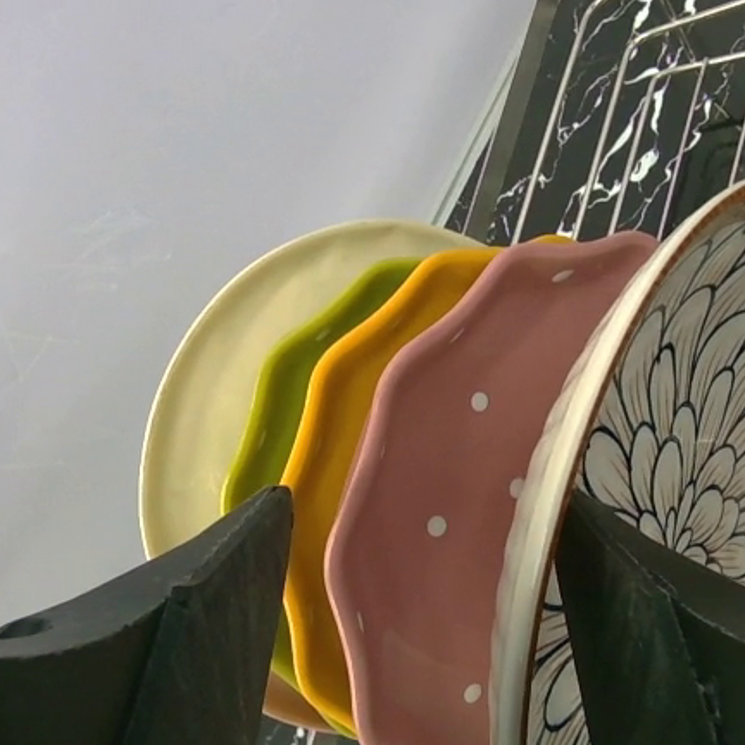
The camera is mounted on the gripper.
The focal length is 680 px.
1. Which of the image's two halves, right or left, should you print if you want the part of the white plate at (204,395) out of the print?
Right
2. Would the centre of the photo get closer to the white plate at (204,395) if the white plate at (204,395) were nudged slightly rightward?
Yes
